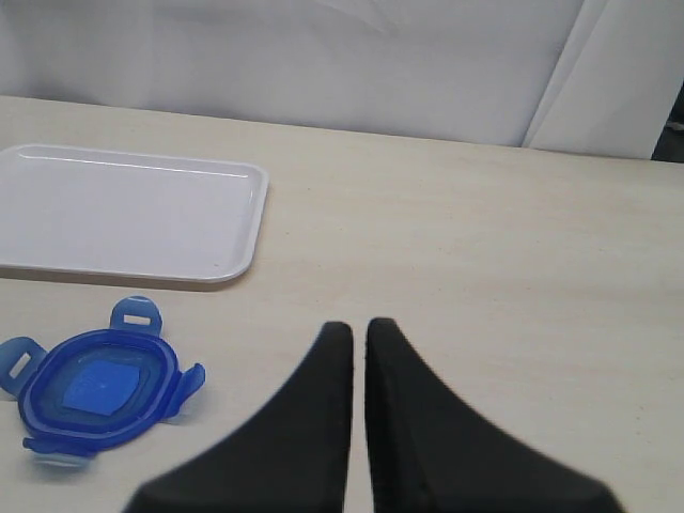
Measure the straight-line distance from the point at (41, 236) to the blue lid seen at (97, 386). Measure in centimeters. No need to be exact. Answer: roughly 18 cm
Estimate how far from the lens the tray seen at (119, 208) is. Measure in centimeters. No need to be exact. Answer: roughly 49 cm
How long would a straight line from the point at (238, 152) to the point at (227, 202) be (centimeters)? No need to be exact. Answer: roughly 12 cm
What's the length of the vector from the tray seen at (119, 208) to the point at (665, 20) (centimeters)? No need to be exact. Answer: roughly 64 cm
